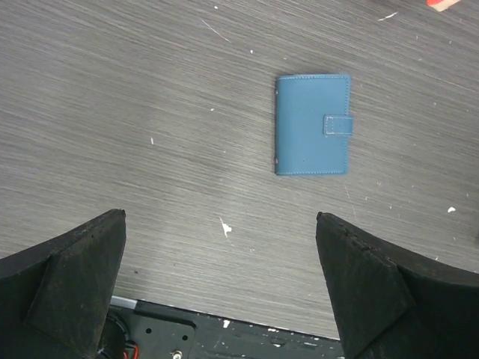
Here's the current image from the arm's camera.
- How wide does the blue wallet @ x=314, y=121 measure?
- The blue wallet @ x=314, y=121 measures 3.1 inches across.
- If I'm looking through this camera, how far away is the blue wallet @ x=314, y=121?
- The camera sees the blue wallet @ x=314, y=121 at a depth of 13.1 inches.
